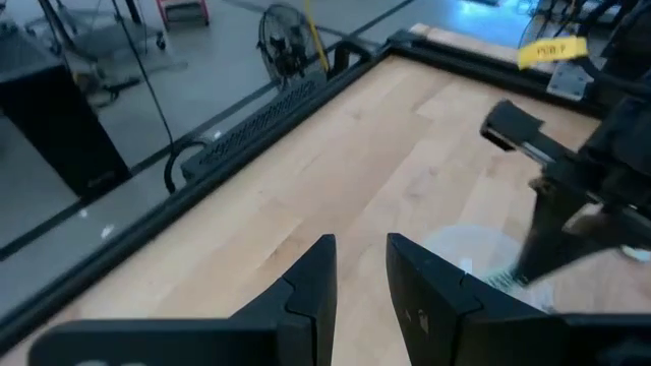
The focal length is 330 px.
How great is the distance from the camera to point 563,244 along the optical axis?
0.221m

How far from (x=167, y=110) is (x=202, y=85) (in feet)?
1.086

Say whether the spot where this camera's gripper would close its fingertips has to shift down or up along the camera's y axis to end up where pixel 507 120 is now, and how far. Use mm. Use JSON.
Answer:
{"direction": "up", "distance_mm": 65}

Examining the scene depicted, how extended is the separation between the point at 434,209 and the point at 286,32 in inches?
60.21

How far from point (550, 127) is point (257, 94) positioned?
198.1 cm

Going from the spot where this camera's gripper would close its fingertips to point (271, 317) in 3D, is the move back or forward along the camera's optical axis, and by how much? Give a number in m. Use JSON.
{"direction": "back", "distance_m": 0.053}

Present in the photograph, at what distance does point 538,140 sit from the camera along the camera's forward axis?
0.762 ft

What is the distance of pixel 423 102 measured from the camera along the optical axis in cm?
53.6

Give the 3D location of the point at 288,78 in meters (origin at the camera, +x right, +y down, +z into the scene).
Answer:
(-0.225, -0.609, 1.851)

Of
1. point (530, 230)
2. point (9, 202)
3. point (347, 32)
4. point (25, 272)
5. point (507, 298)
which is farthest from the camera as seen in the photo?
point (347, 32)

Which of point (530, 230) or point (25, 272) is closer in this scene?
point (530, 230)

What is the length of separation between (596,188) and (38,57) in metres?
1.752

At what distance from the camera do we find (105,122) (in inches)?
77.84

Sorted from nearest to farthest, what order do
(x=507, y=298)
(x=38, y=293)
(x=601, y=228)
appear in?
(x=507, y=298) → (x=601, y=228) → (x=38, y=293)

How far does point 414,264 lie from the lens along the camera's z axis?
0.266 ft

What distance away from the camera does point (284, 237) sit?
1.158 ft

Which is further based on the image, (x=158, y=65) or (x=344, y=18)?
(x=344, y=18)

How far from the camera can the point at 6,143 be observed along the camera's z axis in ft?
5.958

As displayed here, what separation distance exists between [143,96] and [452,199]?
7.689 ft

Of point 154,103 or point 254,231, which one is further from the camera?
point 154,103

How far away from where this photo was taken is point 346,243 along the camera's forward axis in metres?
0.349

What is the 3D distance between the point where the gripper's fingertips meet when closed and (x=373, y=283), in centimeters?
22.3

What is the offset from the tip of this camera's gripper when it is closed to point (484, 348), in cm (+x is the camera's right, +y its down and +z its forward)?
(1.5, 0.7, -5.8)

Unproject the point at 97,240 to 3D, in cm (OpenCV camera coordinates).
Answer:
(-98.9, 22.9, 139.6)

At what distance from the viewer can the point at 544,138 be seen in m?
0.232

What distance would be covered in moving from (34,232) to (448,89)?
1748 millimetres

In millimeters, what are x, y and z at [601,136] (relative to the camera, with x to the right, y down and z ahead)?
(176, -32, 210)
